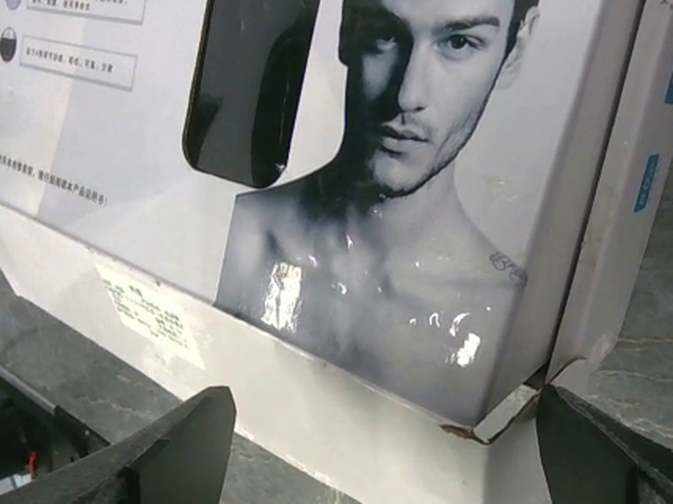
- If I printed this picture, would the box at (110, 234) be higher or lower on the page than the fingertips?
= Higher
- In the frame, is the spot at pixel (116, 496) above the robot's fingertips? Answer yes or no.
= No
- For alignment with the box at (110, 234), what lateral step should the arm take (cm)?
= left: 9.2
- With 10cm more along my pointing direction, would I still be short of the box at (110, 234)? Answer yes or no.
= No
